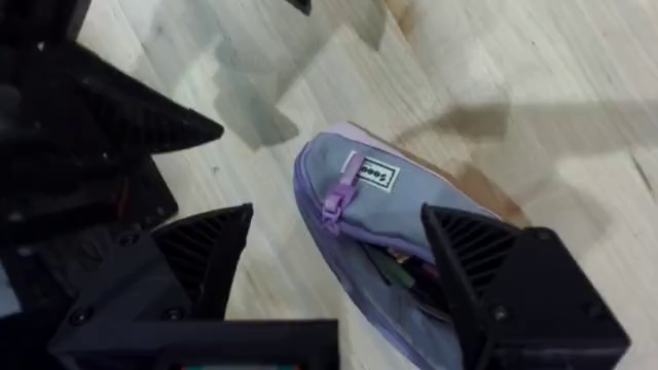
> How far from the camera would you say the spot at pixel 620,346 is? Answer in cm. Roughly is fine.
10 cm
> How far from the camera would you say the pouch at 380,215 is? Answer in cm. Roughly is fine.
25 cm
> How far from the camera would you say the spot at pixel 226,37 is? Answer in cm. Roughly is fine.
36 cm
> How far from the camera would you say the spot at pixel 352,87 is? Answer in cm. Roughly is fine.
32 cm
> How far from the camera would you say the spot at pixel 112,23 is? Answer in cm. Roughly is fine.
40 cm
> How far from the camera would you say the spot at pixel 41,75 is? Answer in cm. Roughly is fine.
19 cm
